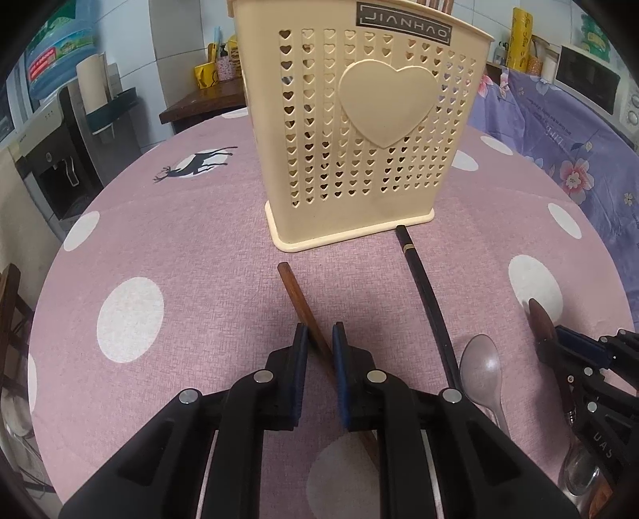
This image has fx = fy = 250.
> quick check: the surface at (506, 122) or the surface at (286, 113) closer to cam?
surface at (286, 113)
> Judging by depth only, is the surface at (300, 424) nearer to the viewer than the surface at (470, 184)?
Yes
> what's the real distance the surface at (304, 110) to the surface at (300, 424)
(Unit: millimeters) Leave out the unit.
148
> What's the camera's distance to the surface at (304, 110), in millimeters? Leave out the unit.
93
